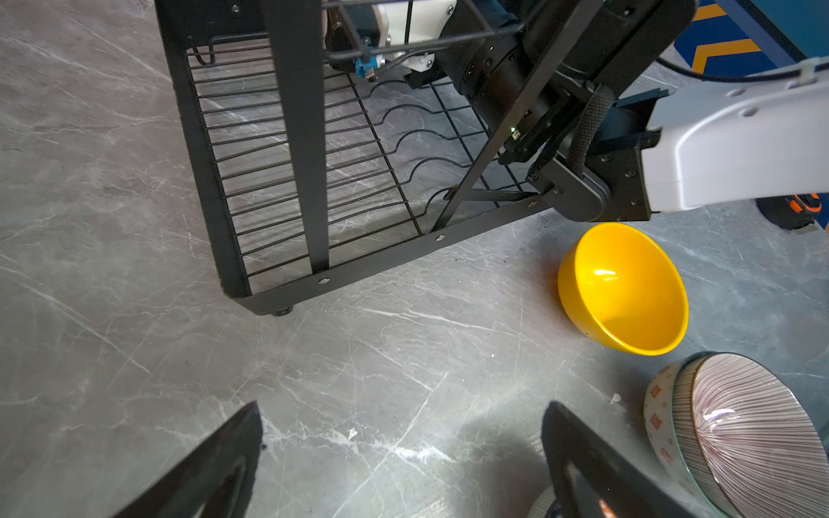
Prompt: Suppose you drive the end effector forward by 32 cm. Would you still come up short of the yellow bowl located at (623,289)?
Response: no

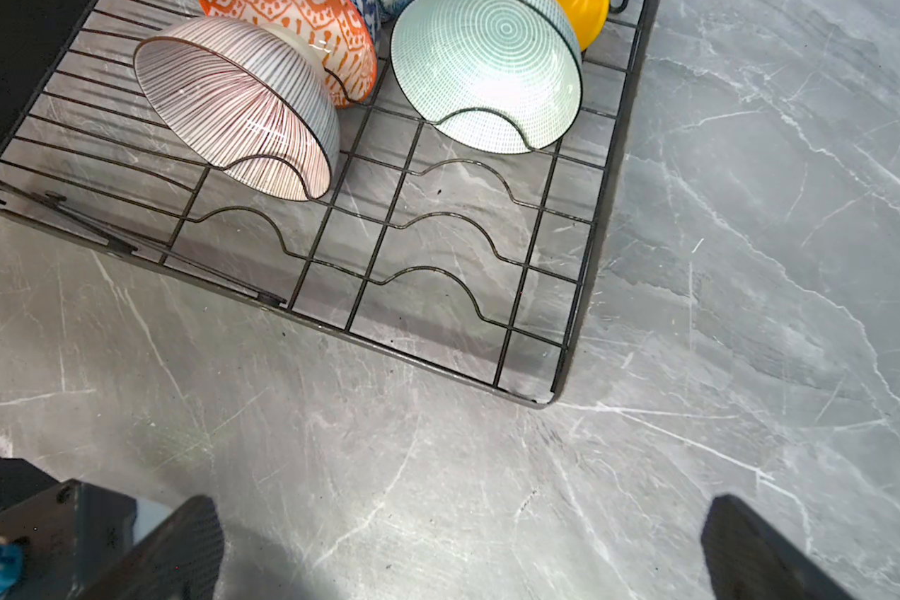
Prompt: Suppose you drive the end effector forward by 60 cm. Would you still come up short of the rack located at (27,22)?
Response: no

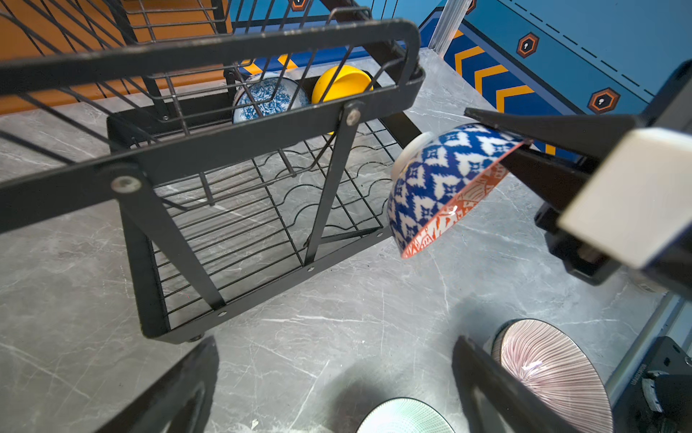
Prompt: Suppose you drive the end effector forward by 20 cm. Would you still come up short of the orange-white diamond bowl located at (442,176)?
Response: no

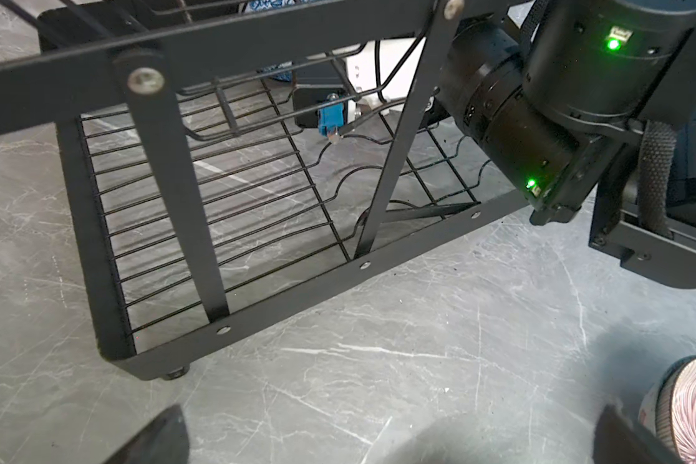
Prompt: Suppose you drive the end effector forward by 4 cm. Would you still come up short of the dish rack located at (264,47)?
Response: yes

